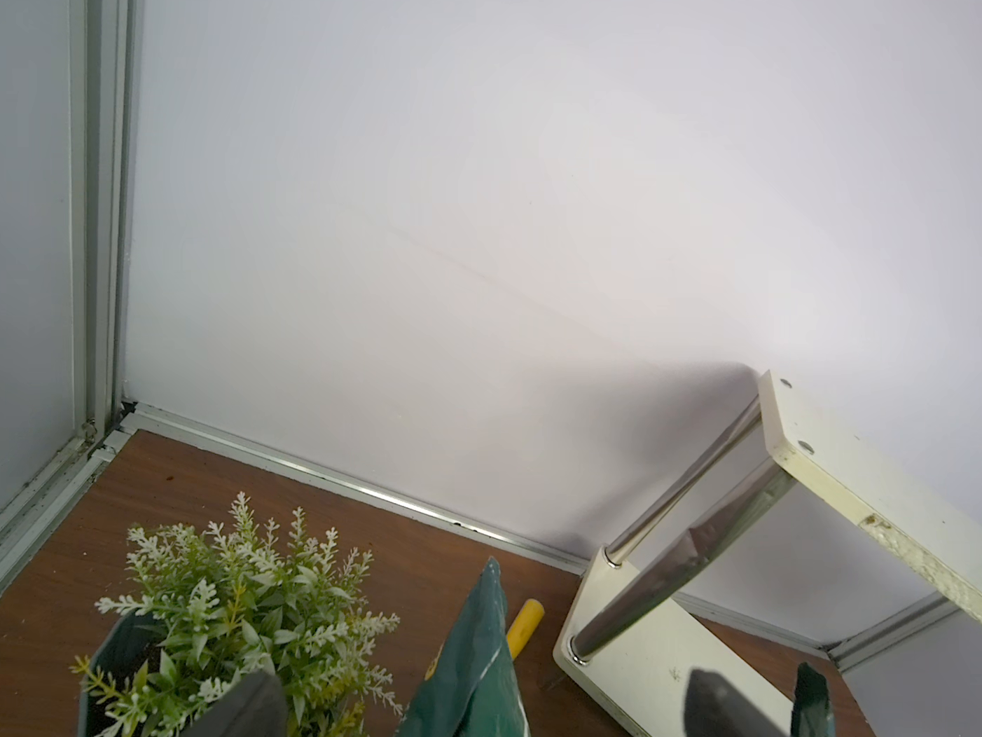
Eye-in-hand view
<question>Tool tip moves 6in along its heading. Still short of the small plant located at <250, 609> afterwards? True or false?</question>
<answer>false</answer>
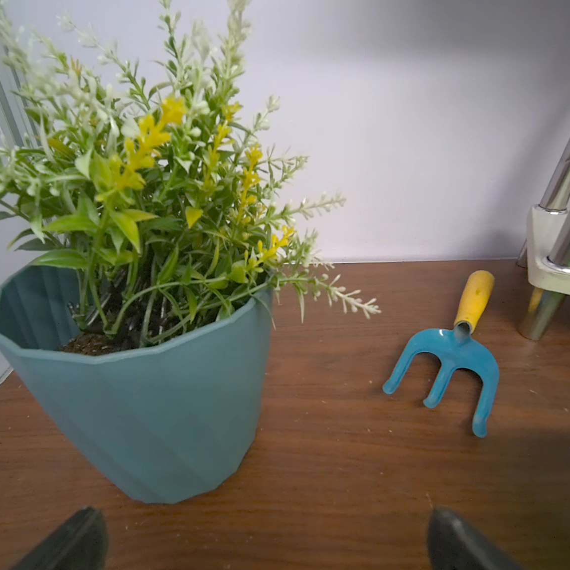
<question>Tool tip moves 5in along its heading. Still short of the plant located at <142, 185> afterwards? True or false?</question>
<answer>false</answer>
